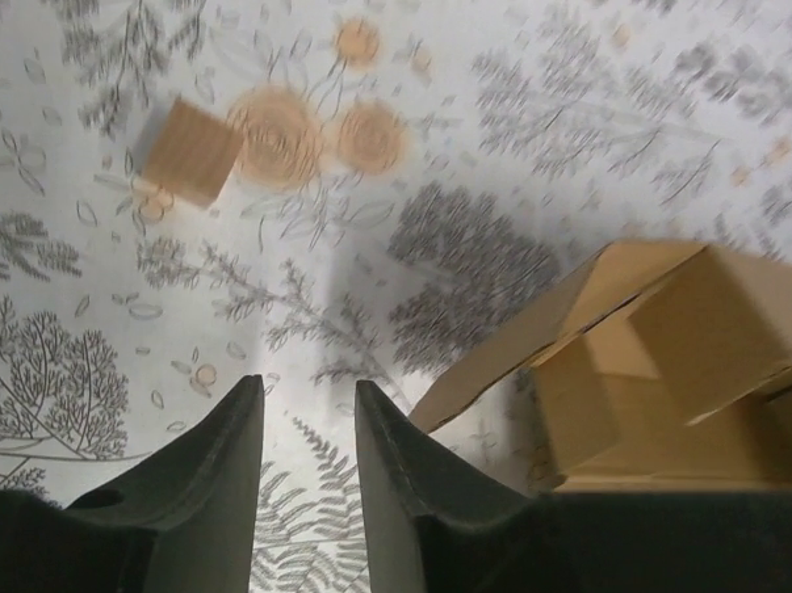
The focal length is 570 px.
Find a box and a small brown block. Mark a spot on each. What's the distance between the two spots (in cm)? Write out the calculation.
Box: at (695, 347), depth: about 18.4 cm
Small brown block: at (196, 150), depth: about 18.2 cm
Gap in the image plane: about 17.5 cm
Depth gap = 18.4 - 18.2 = 0.2 cm
Total distance = sqrt(gap in the image plane^2 + depth gap^2) = sqrt(17.5^2 + 0.2^2) = 17.5 cm
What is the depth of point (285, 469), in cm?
22.1
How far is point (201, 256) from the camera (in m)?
0.208
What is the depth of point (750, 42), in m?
0.311
